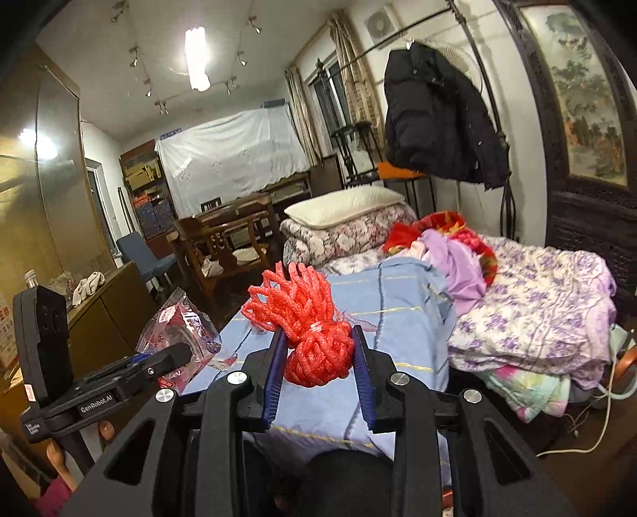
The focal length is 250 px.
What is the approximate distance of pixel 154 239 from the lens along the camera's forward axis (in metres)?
2.691

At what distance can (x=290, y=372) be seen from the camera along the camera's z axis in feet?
0.380

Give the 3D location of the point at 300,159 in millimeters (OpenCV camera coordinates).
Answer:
(-293, -1652, 3362)

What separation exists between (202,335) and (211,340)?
0.44 inches

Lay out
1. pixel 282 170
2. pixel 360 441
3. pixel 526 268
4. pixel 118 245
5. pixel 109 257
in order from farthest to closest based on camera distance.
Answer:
pixel 282 170, pixel 118 245, pixel 109 257, pixel 526 268, pixel 360 441

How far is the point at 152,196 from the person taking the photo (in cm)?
279.1

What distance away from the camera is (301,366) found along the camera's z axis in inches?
4.31

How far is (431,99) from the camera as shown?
0.744 metres

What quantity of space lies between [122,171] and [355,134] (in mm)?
3152

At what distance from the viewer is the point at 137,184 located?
2558 millimetres

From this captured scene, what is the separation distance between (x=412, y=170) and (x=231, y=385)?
1077 mm

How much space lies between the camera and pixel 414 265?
2.182 ft

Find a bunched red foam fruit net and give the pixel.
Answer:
(306, 317)

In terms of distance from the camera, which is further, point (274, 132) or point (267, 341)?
point (274, 132)

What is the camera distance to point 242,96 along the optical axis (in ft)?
9.240

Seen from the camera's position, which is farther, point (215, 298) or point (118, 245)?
point (118, 245)

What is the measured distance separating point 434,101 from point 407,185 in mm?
1083

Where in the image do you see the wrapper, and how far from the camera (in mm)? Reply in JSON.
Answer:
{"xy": [178, 330], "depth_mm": 174}

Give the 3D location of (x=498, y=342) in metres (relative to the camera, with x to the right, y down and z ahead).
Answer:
(0.442, 0.177, 0.471)
